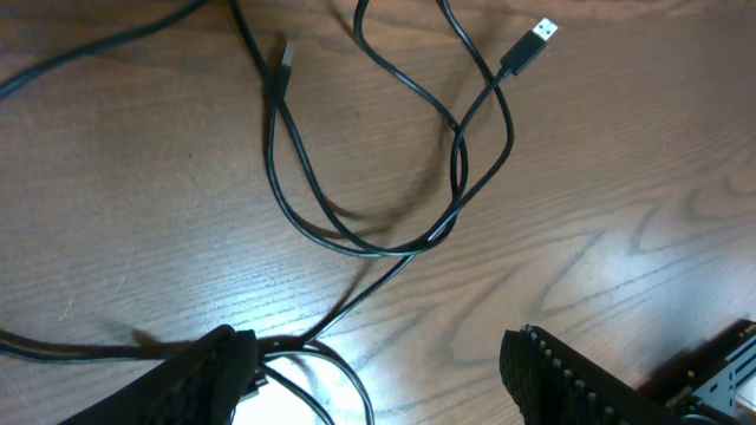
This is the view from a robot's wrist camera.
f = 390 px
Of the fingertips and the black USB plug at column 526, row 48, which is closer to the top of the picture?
the black USB plug at column 526, row 48

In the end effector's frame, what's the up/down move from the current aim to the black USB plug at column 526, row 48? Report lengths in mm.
up by 59

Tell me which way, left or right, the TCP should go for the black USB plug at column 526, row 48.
right

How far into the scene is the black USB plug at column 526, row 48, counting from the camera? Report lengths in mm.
248

